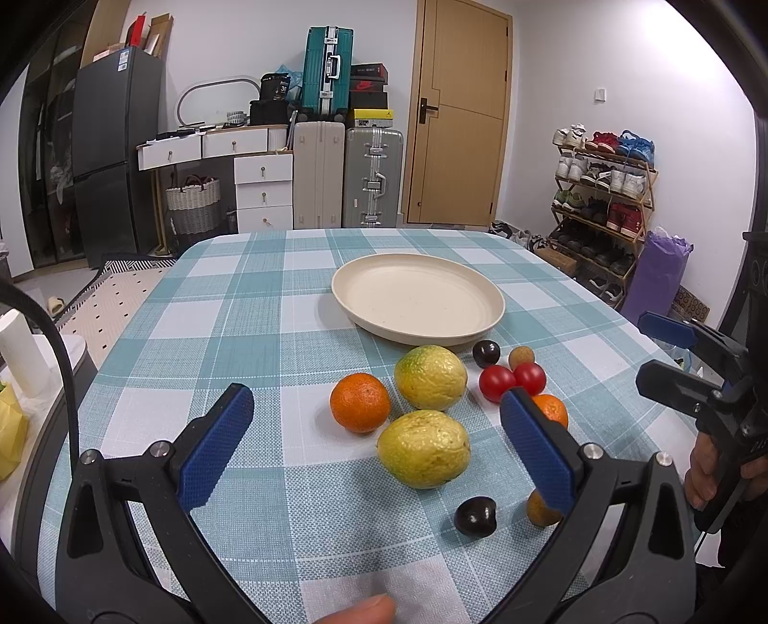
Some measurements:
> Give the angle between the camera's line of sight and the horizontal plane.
~32 deg
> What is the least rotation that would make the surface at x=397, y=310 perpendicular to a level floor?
~89 deg
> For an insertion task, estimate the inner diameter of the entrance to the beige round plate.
~190 mm
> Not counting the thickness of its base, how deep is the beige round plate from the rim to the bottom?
~24 mm
